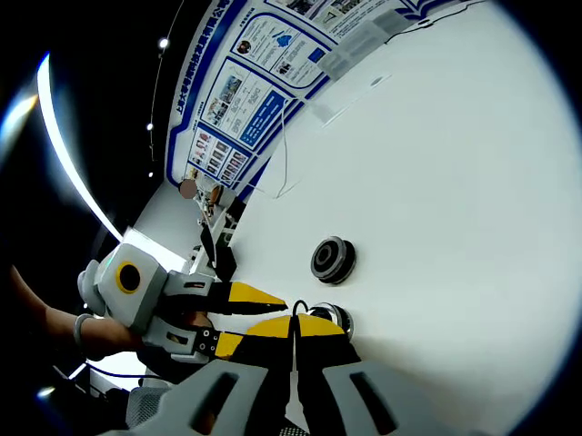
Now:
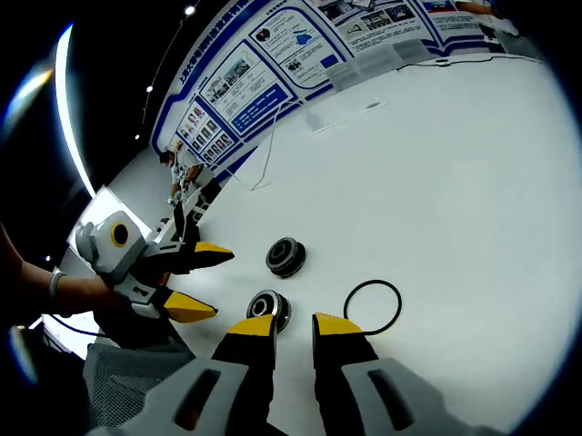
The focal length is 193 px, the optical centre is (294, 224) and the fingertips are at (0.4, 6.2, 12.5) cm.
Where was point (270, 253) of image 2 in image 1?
[315, 260]
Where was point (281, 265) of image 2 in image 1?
[331, 271]
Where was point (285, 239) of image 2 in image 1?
[328, 240]
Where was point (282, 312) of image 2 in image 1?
[343, 326]
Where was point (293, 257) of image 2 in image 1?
[343, 259]
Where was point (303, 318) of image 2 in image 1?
[366, 328]
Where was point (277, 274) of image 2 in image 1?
[328, 282]
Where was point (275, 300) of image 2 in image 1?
[332, 312]
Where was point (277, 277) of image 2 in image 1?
[329, 285]
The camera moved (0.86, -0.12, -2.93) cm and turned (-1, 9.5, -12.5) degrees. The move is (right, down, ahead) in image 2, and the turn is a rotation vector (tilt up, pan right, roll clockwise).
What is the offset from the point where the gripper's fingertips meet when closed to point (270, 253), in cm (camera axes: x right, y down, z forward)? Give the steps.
In image 1: (315, 260)
Lens distortion: small
With the camera's turn undone = (315, 260) rotated by (1, -9.5, 12.5) degrees = (275, 257)
Shift in x = 275 - 270 = 5 px, too small to triangulate
Depth ≈ 21.0 cm
Right of the camera = (x - centre x) · depth / focal length = (270 - 294) · 21.0 / 193 = -2.6 cm
Down from the camera = (y - centre y) · depth / focal length = (253 - 224) · 21.0 / 193 = 3.2 cm
From the fingertips = (right, down, depth) - fingertips = (-2.6, 3.2, 21.0) - (0.4, 6.2, 12.5) = (-3.0, -3.0, 8.5) cm
Is that point where the fingertips would close? no
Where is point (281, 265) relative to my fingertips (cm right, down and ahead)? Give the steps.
In image 1: (331, 271)
Lens distortion: small
With the camera's turn undone = (331, 271) rotated by (1, -9.5, 12.5) degrees = (288, 270)
Shift in x = 288 - 281 = 7 px, too small to triangulate
Depth ≈ 18.6 cm
Right of the camera = (x - centre x) · depth / focal length = (281 - 294) · 18.6 / 193 = -1.3 cm
Down from the camera = (y - centre y) · depth / focal length = (265 - 224) · 18.6 / 193 = 4.0 cm
From the fingertips = (right, down, depth) - fingertips = (-1.3, 4.0, 18.6) - (0.4, 6.2, 12.5) = (-1.7, -2.2, 6.1) cm
Is that point where the fingertips would close? no
